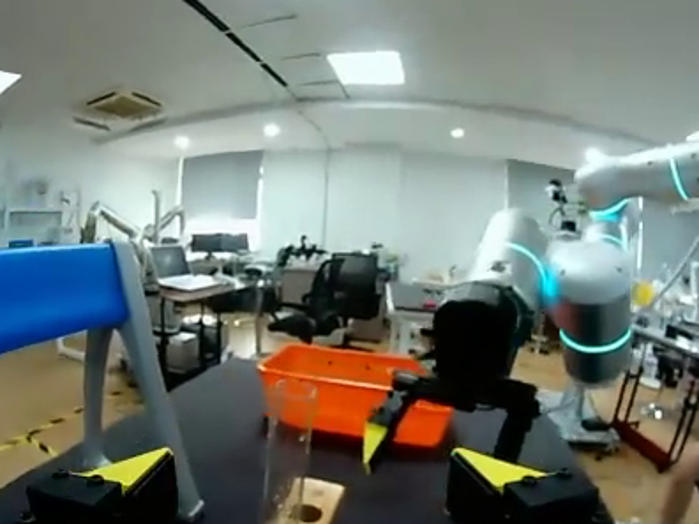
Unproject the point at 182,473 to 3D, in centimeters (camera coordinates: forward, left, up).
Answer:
(28.4, 15.4, -19.5)

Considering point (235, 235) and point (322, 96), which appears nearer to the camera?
point (322, 96)

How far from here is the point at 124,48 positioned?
2268mm

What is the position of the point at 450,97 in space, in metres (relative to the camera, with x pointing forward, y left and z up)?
(3.523, -1.063, 1.712)

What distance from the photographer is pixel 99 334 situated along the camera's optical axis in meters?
0.291

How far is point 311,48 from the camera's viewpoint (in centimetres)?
269.9

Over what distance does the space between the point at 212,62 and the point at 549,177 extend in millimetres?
4601

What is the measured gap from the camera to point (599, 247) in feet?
1.212

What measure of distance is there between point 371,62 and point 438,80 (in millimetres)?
687

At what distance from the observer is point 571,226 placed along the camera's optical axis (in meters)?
2.078

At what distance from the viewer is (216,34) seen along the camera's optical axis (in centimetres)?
235.2

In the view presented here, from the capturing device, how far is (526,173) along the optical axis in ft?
16.299

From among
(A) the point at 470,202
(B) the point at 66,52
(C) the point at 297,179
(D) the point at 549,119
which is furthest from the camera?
(C) the point at 297,179

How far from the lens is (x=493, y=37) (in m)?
2.242

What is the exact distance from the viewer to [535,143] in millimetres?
4137

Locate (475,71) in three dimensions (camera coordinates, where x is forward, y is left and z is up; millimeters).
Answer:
(2838, -1114, 1680)

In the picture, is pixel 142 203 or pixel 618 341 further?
pixel 142 203

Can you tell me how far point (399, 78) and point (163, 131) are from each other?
3.089 m

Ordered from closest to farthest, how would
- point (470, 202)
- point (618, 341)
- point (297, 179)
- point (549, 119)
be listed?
1. point (618, 341)
2. point (549, 119)
3. point (470, 202)
4. point (297, 179)

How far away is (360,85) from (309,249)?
2175 mm

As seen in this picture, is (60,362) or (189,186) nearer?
(60,362)

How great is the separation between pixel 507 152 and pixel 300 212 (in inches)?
123.07

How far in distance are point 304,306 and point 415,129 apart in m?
2.984
